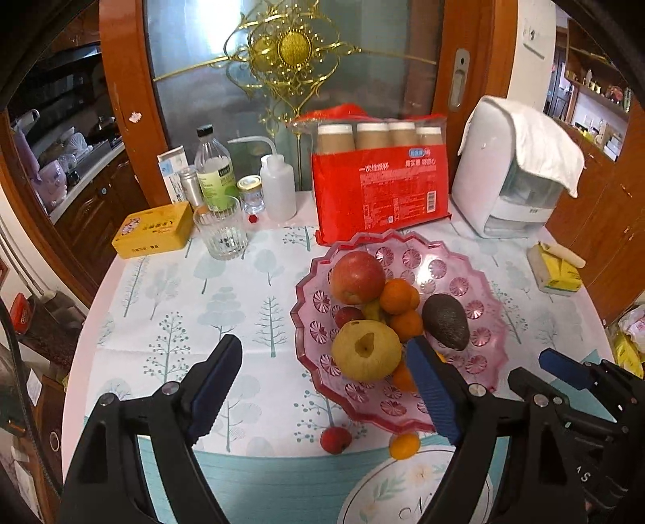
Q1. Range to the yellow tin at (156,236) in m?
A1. 0.403

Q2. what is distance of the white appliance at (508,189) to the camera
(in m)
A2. 0.348

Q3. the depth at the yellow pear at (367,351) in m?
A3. 0.236

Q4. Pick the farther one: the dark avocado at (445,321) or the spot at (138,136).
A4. spot at (138,136)

